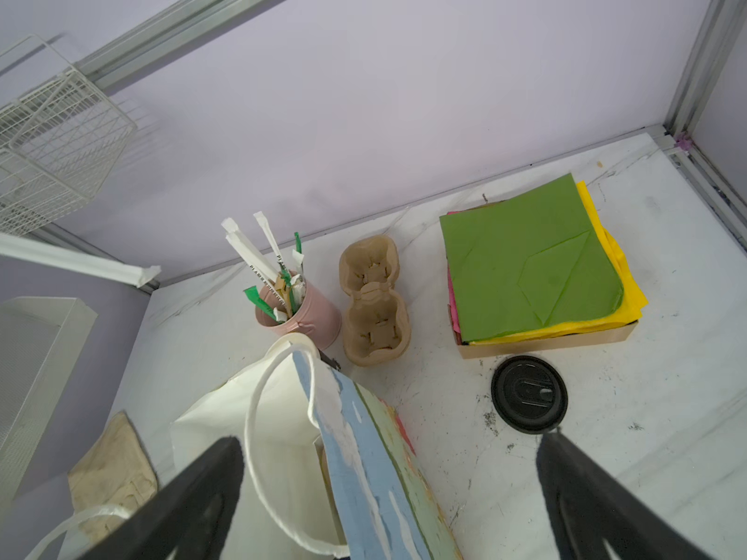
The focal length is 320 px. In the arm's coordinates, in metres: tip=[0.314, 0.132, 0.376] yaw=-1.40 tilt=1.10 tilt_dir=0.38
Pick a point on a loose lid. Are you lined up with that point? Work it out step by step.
Loose lid: pixel (530, 393)
Spot straight below the gripper: (501, 482)
Offset right in the image ≈ 0.055 m
Offset up in the image ≈ 0.087 m
Image right, in the arm's axes = (cos(yaw), sin(yaw)) = (cos(-1.40), sin(-1.40)) = (0.170, -0.985)
Image up, in the arm's axes = (-sin(yaw), cos(yaw)) = (0.985, 0.170)
Move = offset right × image right + offset up × image up = 0.055 × (0.170, -0.985) + 0.087 × (0.985, 0.170) = (0.095, -0.039) m
Goal = tip + move = (0.314, 0.132) + (0.095, -0.039) = (0.409, 0.093) m
Distance to move = √(0.095² + (-0.039)²) = 0.103 m
Lined up (within 0.02 m)? 0.103 ≥ 0.02, so no
